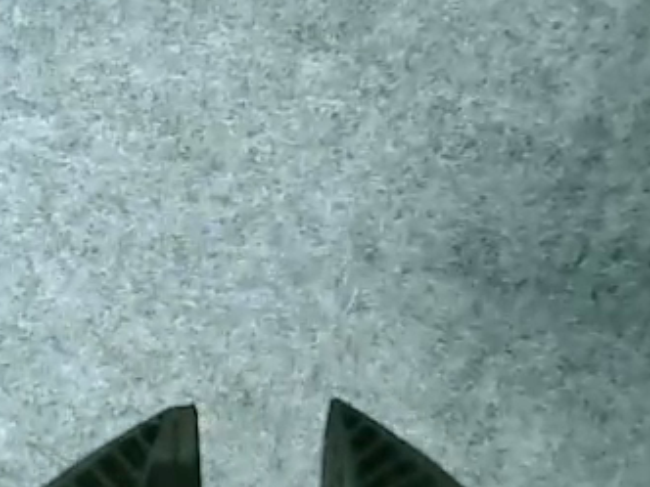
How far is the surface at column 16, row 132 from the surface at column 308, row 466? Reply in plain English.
The segment joining the surface at column 16, row 132 and the surface at column 308, row 466 has a length of 105 mm.
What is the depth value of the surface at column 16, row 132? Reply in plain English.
Relative to the camera, the surface at column 16, row 132 sits at a depth of 207 mm.
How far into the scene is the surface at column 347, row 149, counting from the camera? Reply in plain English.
The surface at column 347, row 149 appears at a camera distance of 196 mm.
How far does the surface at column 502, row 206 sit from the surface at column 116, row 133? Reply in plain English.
The Euclidean distance from the surface at column 116, row 133 to the surface at column 502, row 206 measures 88 mm.
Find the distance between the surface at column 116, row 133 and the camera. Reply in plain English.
The image puts the surface at column 116, row 133 at a depth of 203 mm.
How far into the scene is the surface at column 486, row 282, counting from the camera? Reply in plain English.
From the lens, the surface at column 486, row 282 is about 194 mm away.
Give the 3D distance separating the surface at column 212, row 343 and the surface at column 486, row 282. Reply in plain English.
The real-world distance between the surface at column 212, row 343 and the surface at column 486, row 282 is approximately 63 mm.
